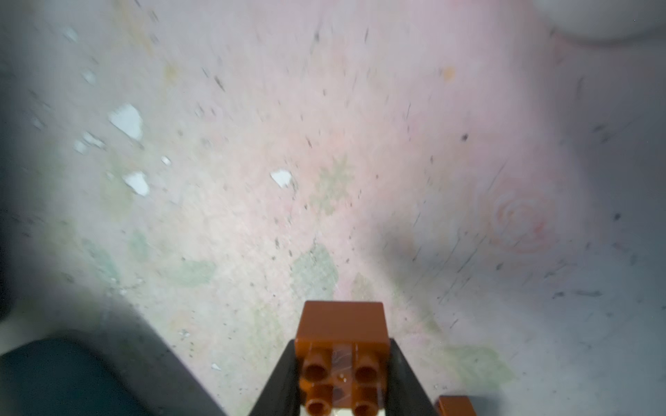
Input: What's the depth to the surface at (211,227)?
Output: It's about 151mm away.
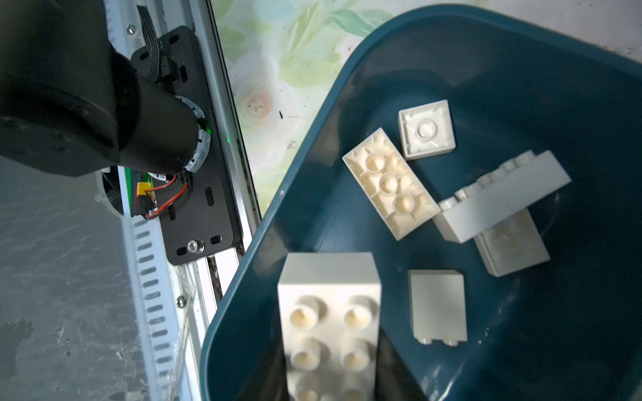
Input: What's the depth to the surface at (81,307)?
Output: It's about 226mm away.
